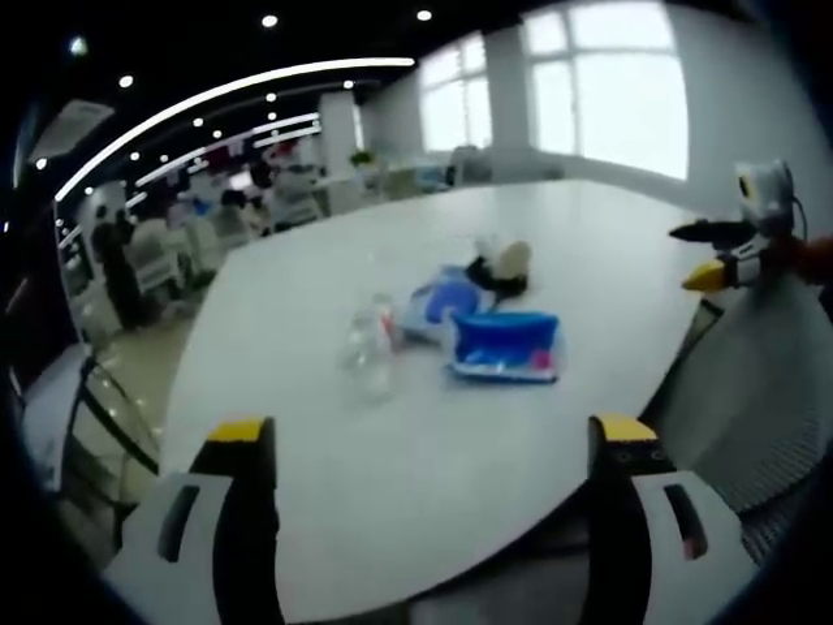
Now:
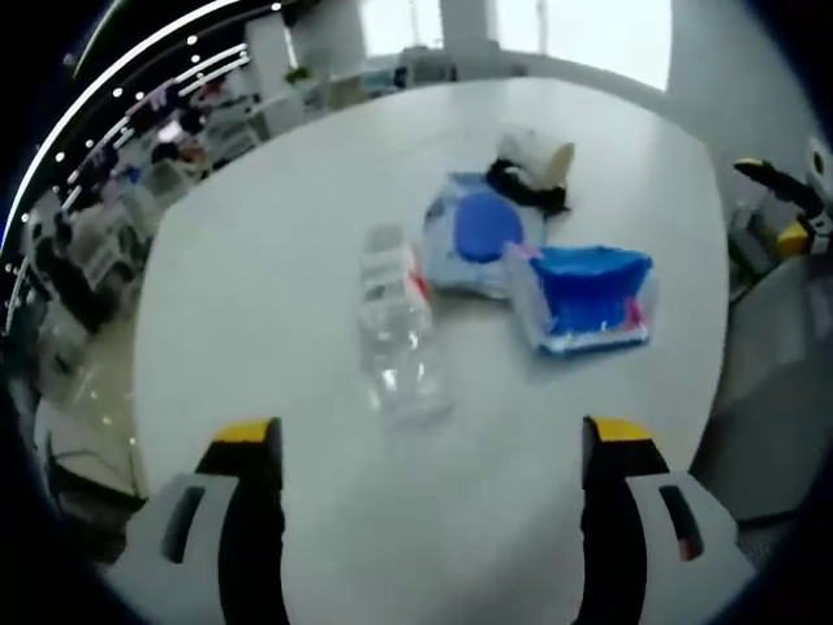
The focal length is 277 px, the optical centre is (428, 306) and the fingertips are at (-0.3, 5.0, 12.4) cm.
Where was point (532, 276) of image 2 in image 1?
[454, 326]
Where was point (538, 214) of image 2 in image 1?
[494, 295]
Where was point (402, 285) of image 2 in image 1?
[373, 325]
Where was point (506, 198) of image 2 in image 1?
[476, 284]
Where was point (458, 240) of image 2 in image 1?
[428, 309]
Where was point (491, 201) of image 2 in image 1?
[462, 286]
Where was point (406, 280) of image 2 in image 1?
[377, 323]
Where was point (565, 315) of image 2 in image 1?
[478, 353]
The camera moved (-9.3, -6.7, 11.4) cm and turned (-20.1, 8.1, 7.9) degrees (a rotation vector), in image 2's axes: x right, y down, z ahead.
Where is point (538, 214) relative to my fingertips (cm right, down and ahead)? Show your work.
Match in image 1: (494, 295)
Lens distortion: too large to triangulate
Depth by eye ≈ 28.3 cm
Right of the camera ≈ 12.4 cm
Down from the camera ≈ -10.4 cm
Offset = (right, down, depth) - fingertips = (12.4, -10.4, 28.3) - (-0.3, 5.0, 12.4) = (12.7, -15.4, 15.9) cm
If I closed now, would that point be between the fingertips? no
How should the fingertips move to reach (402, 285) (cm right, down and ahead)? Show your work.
Match in image 1: (373, 325)
Lens distortion: small
With the camera's turn undone = (373, 325) rotated by (20.1, -8.1, -7.9) degrees = (324, 236)
Parallax in x = 324 - 402 = -78 px
Pixels from centre = 324 - 428 = -104 px
Depth = (focal length × move right - pixels from centre × move ahead) / parallax = (277 × (-9.3) - (-104) × 11.4) / (-78) = (-2576.1 - (-1185.6)) / (-78) = -1390.5 / (-78) = 17.8 cm
Right of the camera = (x - centre x) × depth / focal length = (402 - 428) × 17.8 / 277 = -1.7 cm
Down from the camera = (y - centre y) × depth / focal length = (285 - 306) × 17.8 / 277 = -1.3 cm
Offset = (right, down, depth) - fingertips = (-1.7, -1.3, 17.8) - (-0.3, 5.0, 12.4) = (-1.4, -6.3, 5.4) cm
If I closed now, would that point be between the fingertips? no
